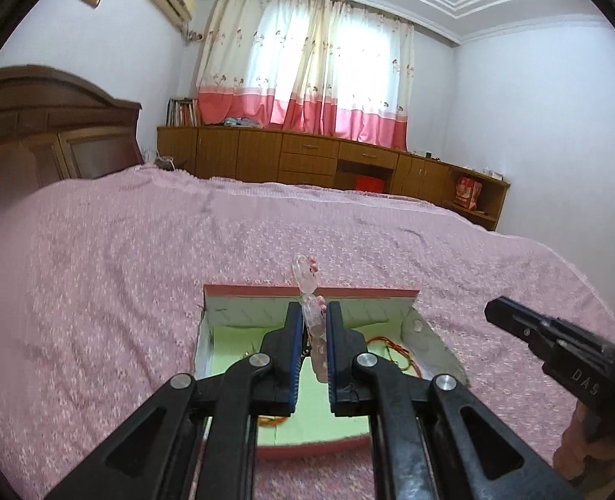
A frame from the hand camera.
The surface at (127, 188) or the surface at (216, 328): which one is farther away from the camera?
Of the surface at (127, 188) and the surface at (216, 328), the one with the larger depth is the surface at (127, 188).
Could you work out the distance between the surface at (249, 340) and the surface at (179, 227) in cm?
The direct distance between the surface at (249, 340) and the surface at (179, 227) works out to 35.8 centimetres.
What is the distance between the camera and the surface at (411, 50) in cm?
In this image, the depth of the surface at (411, 50) is roughly 202.8 centimetres.
